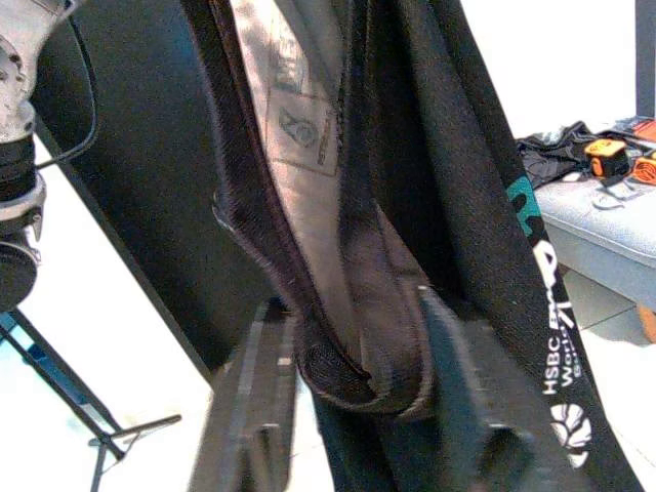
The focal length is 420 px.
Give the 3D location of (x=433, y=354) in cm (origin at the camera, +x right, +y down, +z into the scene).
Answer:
(2.4, 2.6, 9.4)

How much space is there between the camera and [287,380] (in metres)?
0.07

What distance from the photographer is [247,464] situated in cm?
6.3

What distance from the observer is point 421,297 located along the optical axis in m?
0.10

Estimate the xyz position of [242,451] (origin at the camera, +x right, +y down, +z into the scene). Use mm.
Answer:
(-13, 32, 63)

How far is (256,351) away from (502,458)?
0.151ft

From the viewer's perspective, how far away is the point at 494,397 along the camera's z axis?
7.0cm

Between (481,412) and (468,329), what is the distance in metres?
0.02

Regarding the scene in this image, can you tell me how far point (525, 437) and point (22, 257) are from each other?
15.40 inches

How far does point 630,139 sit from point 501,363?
1.29 metres

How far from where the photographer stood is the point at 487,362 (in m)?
0.08

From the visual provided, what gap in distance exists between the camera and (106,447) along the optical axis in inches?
48.62

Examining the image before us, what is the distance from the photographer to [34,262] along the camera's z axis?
0.35 metres

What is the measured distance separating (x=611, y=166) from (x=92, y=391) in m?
1.51

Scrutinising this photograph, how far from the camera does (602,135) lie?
3.692 ft

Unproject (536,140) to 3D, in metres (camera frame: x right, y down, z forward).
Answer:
(0.570, -0.268, 1.115)

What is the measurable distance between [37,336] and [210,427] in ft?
4.24

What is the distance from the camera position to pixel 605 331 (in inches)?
40.88
